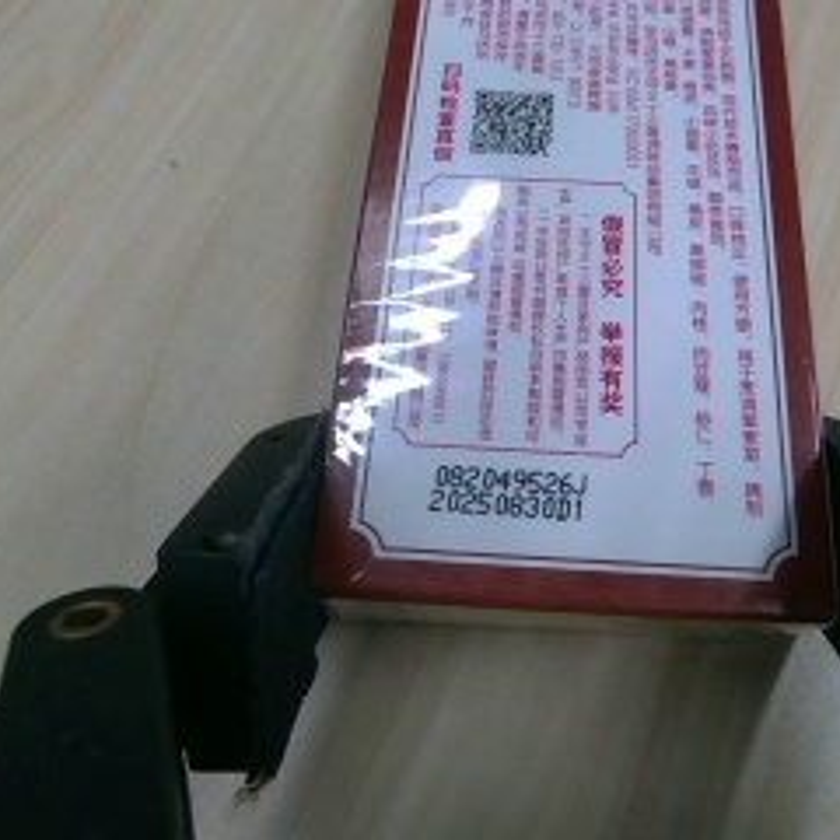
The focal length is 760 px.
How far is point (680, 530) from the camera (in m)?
0.086
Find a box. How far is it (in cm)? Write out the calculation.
Position in the image: (575, 435)
Endpoints: (348, 313), (806, 313)
Span in pixels = 806 - 348 = 458 px
Physical span ≈ 5.6 cm
Distance = focal length * physical span / span in pixels = 760 * 5.6 / 458 = 9.3 cm
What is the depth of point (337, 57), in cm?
14.1
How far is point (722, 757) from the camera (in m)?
0.098
